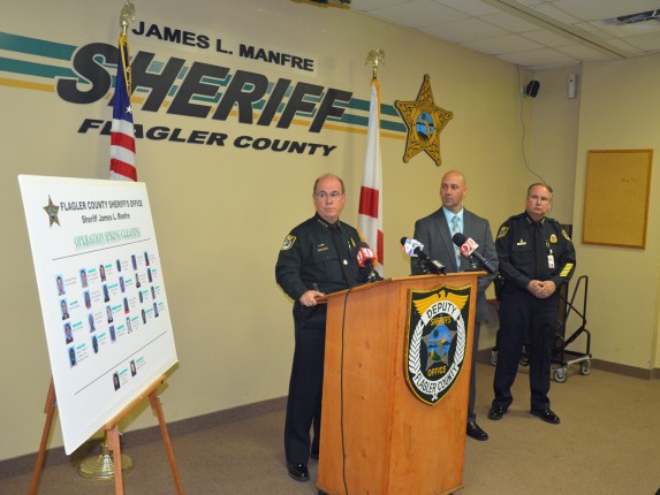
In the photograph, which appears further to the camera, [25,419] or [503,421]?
[503,421]

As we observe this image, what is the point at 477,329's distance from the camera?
4.00 metres

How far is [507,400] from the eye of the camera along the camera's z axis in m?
4.60

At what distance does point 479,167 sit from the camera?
625cm

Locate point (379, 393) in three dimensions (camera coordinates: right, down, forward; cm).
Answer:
(22, 65, 276)

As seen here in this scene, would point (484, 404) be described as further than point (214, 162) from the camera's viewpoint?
Yes

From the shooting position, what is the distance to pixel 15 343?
10.7ft

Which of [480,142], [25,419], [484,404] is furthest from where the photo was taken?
[480,142]

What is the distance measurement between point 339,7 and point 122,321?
124 inches

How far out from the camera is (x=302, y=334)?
3.39m

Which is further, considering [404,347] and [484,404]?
[484,404]

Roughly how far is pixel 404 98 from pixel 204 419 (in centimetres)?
312

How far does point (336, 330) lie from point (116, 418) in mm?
1093

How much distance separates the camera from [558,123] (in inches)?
263

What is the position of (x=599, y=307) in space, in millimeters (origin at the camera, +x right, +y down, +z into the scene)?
(2718, 610, 6245)

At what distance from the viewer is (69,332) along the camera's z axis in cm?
208

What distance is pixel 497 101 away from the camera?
20.9ft

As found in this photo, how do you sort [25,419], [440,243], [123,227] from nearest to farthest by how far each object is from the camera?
1. [123,227]
2. [25,419]
3. [440,243]

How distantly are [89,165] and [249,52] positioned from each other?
1.35 m

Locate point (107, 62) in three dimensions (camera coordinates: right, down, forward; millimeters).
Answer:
(-1268, -1055, 3498)

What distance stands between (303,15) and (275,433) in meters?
2.95

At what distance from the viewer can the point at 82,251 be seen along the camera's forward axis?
2.21 metres

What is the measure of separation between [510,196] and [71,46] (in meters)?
4.79
